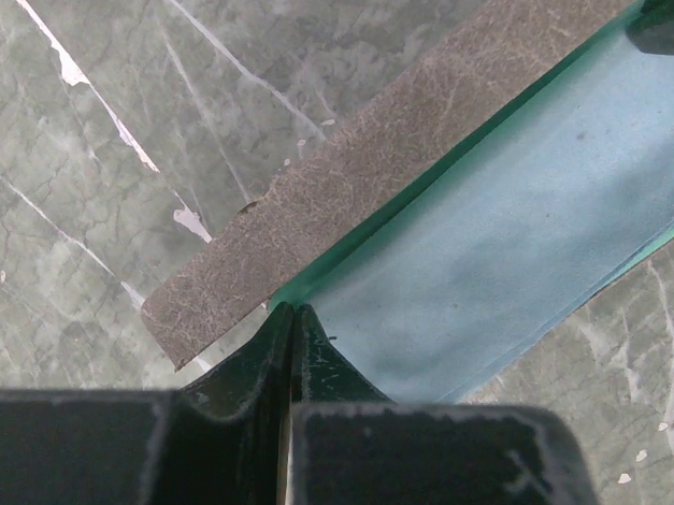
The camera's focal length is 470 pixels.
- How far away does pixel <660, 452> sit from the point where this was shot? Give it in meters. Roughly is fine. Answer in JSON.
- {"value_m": 0.17}
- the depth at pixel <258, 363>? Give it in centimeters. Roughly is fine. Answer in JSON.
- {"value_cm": 9}
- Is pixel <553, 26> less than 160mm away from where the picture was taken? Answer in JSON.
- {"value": true}
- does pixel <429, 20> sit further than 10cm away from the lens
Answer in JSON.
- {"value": true}
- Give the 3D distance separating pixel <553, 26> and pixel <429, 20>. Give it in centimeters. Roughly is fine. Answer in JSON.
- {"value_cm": 9}
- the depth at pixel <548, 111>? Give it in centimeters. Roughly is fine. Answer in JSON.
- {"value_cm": 14}
